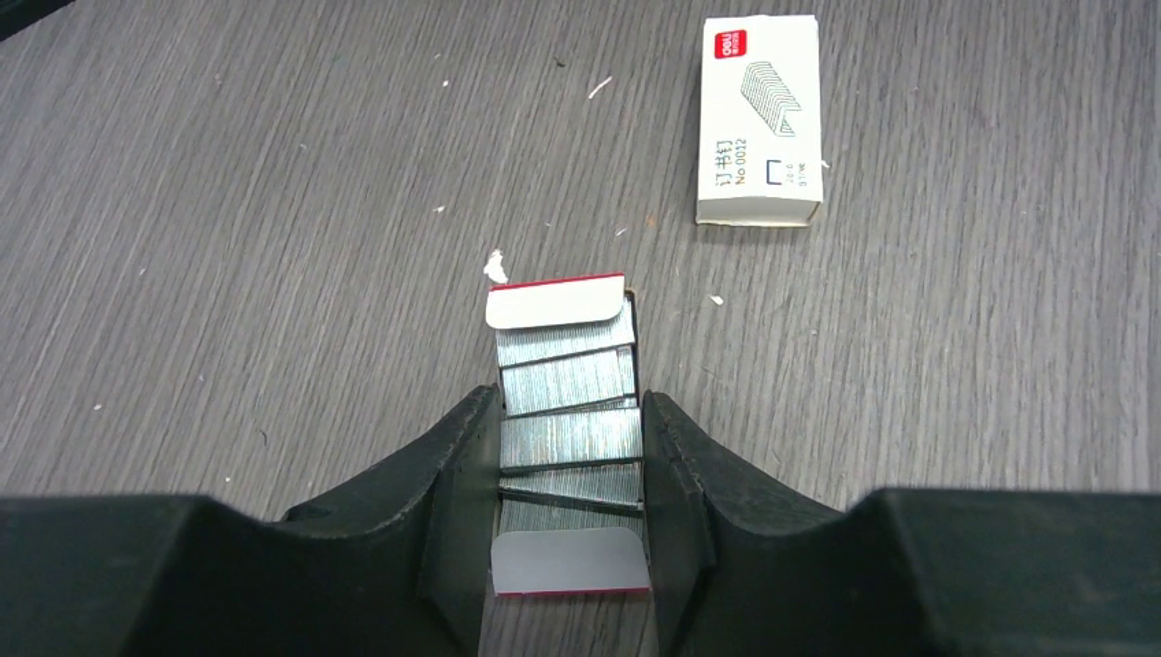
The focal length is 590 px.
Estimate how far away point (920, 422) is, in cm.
14.3
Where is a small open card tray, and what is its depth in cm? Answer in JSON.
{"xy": [555, 301], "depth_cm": 14.5}
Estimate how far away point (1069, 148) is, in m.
0.15
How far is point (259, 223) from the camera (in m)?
0.19
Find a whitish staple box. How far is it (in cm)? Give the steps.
Position in the image: (760, 121)
Opposite edges: (698, 118), (821, 122)
Size in pixels = √((821 − 698)² + (122 − 118)²) = 123 px
Actual size ≈ 3.1 cm
Depth = focal length × actual size ÷ size in pixels = 590 × 3.1 ÷ 123 = 14.9 cm
